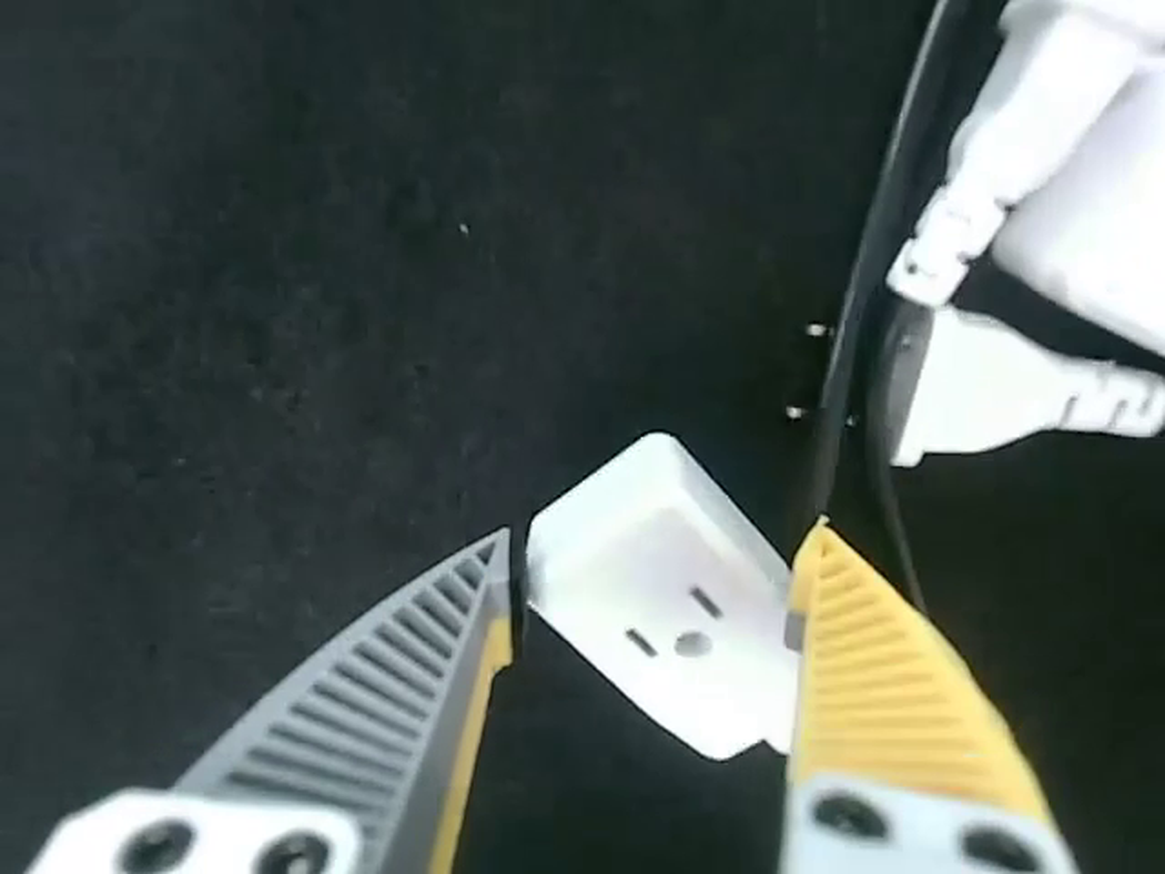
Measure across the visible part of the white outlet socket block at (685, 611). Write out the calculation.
Real size ≈ 3.2 cm
Endpoints: (611, 680), (764, 539)
Size in pixels = sqrt((764 - 611)^2 + (680 - 539)^2) = 208 px
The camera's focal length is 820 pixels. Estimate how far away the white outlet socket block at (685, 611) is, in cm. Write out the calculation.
Depth = focal length * real size / size in pixels = 820 * 3.2 / 208 = 12.6 cm
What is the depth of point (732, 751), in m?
0.135
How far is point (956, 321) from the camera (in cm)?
11.7
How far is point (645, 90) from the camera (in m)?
0.116
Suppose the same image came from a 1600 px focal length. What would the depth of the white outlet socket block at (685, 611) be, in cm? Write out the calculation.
Depth = focal length * real size / size in pixels = 1600 * 3.2 / 208 = 24.6 cm
